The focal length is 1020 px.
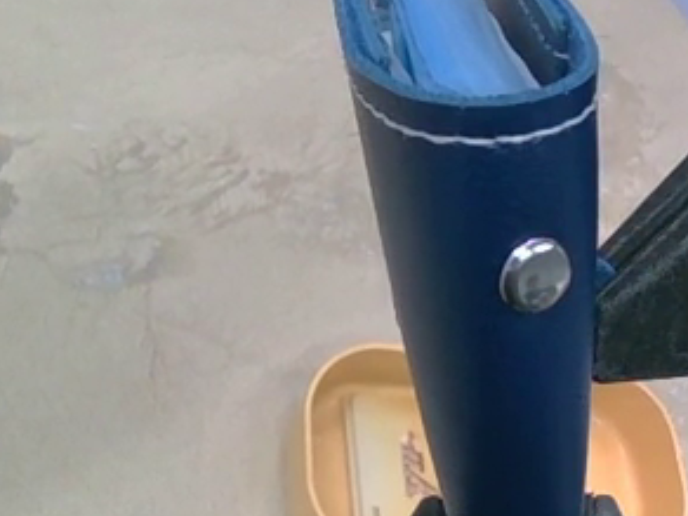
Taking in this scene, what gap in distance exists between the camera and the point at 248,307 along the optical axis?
504 millimetres

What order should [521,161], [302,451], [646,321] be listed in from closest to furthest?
[521,161] < [646,321] < [302,451]

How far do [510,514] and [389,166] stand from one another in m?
0.037

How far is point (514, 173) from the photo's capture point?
7.9cm

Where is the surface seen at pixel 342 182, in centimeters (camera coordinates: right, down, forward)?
(0.2, -4.0, 56.1)

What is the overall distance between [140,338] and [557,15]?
408mm

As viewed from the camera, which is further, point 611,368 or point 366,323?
point 366,323

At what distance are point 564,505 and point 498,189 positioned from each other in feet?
0.119

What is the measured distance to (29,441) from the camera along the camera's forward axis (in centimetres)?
44.1

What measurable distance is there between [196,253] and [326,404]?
0.099 meters

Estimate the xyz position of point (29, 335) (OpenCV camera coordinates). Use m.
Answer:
(-0.128, 0.034, 0.465)

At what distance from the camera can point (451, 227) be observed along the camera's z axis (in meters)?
0.083

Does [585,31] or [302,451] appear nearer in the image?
[585,31]

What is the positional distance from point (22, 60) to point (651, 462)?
363mm

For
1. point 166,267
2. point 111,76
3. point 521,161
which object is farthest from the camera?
point 111,76

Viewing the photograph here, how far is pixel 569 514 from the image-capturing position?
3.90 inches

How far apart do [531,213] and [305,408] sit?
0.365 meters

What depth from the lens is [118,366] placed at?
1.540ft

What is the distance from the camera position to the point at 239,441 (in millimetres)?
466

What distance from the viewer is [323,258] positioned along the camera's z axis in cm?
53.1

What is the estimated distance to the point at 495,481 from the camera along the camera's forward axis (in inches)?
3.76

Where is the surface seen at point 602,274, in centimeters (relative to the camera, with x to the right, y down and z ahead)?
(3.6, 0.2, 13.9)

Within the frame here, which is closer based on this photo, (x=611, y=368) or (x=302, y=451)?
(x=611, y=368)
